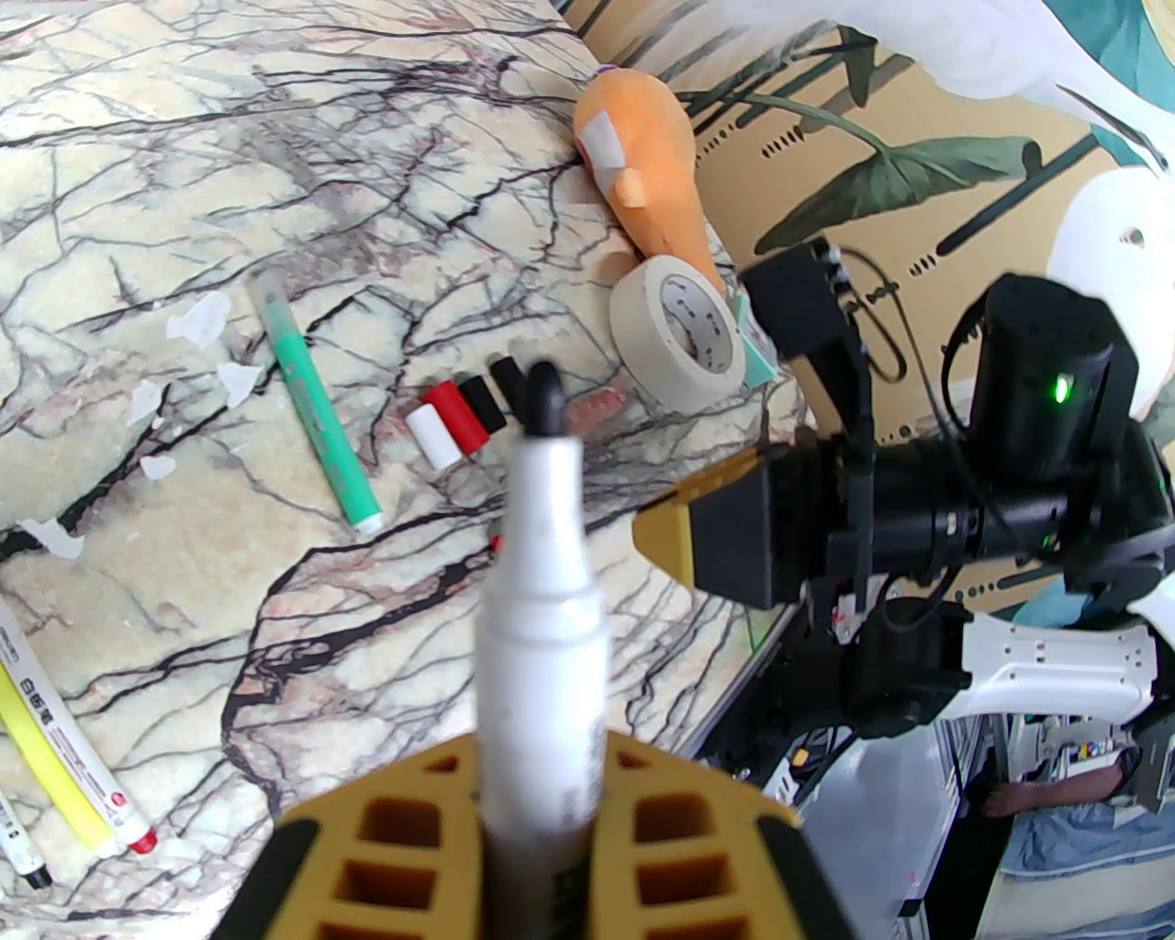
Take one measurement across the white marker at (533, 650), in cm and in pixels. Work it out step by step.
Real size ≈ 1.3 cm
Opposite edges: (475, 650), (609, 650)
Size in pixels = 609 − 475 = 134 px
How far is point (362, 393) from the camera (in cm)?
29.0
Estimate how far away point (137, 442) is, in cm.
21.6
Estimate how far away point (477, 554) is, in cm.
30.1
